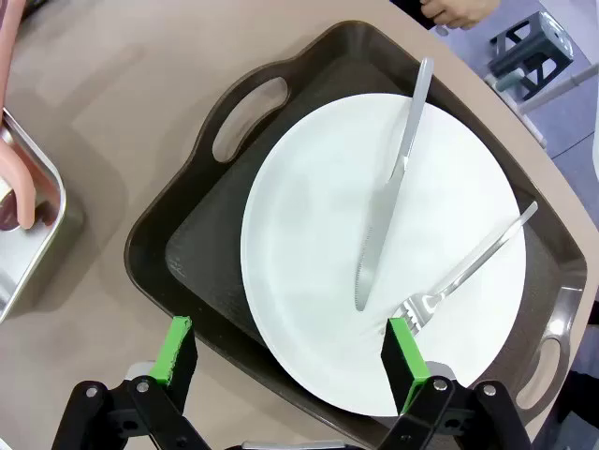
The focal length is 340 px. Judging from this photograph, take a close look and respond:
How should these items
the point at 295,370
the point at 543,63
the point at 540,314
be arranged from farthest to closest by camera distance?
the point at 543,63, the point at 540,314, the point at 295,370

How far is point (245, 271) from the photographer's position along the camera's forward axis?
0.219 m

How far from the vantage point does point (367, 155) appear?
25.3 cm

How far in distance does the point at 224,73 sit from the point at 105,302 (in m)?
0.204

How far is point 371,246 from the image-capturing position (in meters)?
0.247

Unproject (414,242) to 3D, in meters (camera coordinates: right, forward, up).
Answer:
(0.089, 0.256, -0.009)

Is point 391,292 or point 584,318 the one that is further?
point 584,318

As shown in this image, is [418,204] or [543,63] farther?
[543,63]

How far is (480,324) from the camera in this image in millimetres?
253

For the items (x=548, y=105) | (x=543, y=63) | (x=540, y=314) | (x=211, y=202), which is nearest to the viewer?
(x=211, y=202)

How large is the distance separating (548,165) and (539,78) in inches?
63.21

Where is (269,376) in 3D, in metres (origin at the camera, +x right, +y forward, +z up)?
(-0.021, 0.213, -0.097)

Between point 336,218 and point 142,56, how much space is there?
8.47 inches

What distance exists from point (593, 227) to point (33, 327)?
627 mm

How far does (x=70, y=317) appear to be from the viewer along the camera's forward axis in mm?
211

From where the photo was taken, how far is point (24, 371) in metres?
0.194

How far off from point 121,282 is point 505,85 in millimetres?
1831

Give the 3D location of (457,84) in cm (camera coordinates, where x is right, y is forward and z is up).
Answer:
(16.3, 30.5, 15.2)

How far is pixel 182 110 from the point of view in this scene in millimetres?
247

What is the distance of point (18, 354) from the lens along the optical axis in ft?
0.638

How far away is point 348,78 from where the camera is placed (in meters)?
0.276

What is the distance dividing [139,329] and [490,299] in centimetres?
28.4

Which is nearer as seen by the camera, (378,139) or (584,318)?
(378,139)
